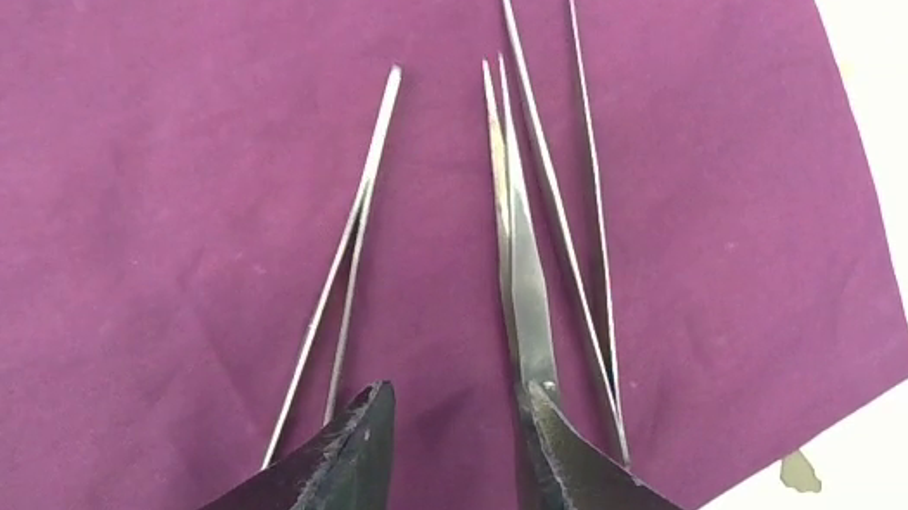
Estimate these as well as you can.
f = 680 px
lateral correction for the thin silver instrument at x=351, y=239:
left
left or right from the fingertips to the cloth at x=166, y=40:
left
